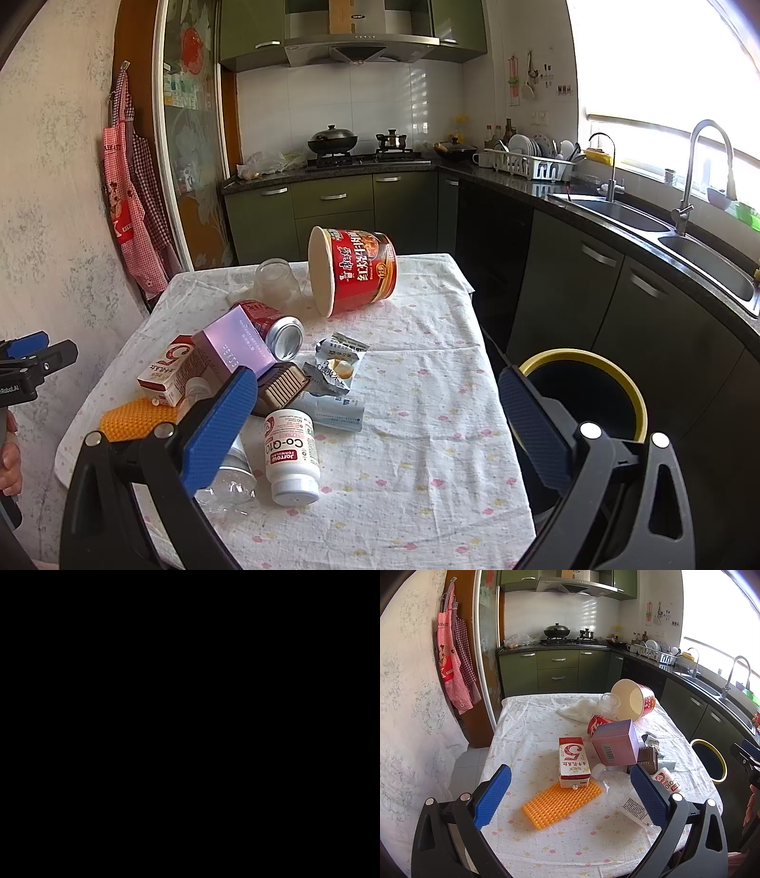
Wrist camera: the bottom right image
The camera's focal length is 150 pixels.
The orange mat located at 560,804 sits 21.7 cm from the camera.
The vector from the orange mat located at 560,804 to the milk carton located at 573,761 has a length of 8.1 cm.
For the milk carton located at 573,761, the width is 5.2 cm.
